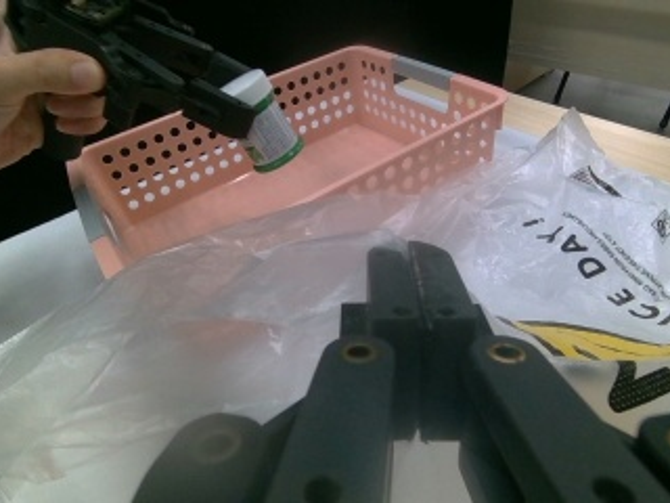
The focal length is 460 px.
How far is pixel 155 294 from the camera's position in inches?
9.71

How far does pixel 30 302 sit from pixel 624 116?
186.8 cm

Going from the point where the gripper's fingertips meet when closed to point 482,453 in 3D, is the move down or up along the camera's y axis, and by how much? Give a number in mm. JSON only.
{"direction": "down", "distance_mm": 24}

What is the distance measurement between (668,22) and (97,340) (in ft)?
4.89

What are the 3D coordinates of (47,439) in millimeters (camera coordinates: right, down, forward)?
(-135, 88, 222)

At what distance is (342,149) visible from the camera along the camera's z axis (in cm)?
47.2

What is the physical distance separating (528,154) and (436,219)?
7.9cm

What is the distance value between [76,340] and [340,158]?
294 mm

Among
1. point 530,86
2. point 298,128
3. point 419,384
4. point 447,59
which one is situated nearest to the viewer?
point 419,384

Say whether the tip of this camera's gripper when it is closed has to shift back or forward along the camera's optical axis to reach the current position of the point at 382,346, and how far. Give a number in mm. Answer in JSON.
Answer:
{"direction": "back", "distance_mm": 40}

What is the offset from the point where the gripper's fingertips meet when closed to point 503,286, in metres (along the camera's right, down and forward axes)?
(0.087, 0.015, 0.161)

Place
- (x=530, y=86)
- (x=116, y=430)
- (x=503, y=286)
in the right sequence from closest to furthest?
(x=116, y=430) < (x=503, y=286) < (x=530, y=86)

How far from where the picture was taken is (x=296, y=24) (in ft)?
2.96

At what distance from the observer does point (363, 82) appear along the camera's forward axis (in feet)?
1.55

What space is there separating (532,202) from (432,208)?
6.4 cm

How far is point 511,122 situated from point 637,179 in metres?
0.23

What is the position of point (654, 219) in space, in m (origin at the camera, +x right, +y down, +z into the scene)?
(0.191, -0.019, 0.259)

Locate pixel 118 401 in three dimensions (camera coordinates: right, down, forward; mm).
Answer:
(-106, 74, 230)

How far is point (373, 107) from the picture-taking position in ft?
1.56

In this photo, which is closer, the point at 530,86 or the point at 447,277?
the point at 447,277

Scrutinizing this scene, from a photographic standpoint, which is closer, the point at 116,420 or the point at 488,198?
the point at 116,420

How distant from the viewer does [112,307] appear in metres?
0.25

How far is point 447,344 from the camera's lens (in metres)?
0.08

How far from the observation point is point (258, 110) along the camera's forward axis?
0.918ft

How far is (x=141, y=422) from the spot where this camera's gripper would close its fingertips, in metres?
0.18

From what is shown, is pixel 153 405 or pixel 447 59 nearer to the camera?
pixel 153 405

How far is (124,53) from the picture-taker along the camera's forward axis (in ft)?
0.82
